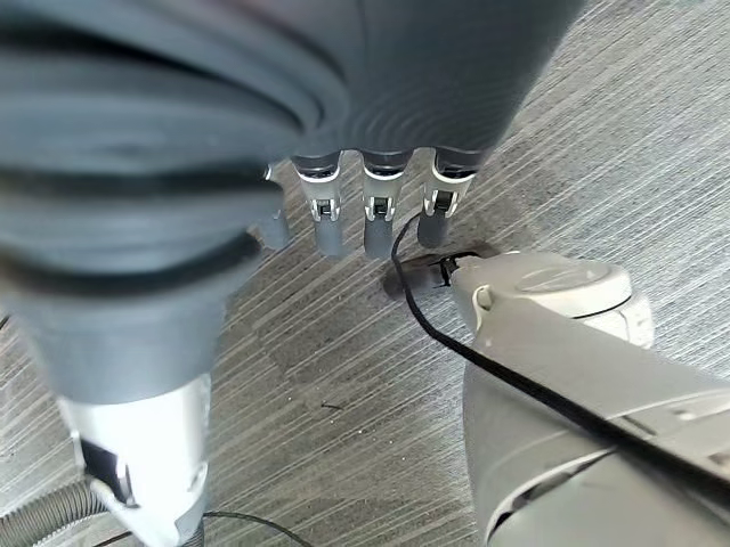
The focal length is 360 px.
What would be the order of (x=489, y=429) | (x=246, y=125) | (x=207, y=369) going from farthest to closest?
1. (x=489, y=429)
2. (x=207, y=369)
3. (x=246, y=125)

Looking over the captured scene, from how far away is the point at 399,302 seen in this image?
1.909 feet

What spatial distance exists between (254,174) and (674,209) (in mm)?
624

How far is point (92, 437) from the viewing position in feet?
0.212

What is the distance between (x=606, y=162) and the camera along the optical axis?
1.604ft

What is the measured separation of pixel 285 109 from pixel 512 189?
1.750 feet

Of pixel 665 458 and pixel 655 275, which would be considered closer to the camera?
pixel 665 458

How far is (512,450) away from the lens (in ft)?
0.413

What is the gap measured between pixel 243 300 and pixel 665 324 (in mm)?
647

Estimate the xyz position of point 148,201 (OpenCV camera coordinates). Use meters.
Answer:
(-0.027, -0.012, 0.048)

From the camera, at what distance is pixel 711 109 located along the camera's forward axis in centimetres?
45.2

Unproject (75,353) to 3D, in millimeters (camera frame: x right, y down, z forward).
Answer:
(-40, 9, 54)

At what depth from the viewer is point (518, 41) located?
0.204 feet

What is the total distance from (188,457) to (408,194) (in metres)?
0.520

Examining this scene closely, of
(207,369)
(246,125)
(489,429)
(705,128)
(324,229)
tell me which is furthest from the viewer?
(705,128)

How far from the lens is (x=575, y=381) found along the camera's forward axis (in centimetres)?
13.7

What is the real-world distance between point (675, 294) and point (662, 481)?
0.568m

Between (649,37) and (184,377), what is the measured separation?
0.663 m

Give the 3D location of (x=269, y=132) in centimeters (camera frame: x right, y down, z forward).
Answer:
(-1.3, -2.7, 6.0)

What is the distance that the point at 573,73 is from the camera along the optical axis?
478 mm

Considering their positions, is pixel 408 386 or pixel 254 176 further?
pixel 408 386

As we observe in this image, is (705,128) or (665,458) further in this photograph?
(705,128)

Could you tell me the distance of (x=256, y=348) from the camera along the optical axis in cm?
64.8
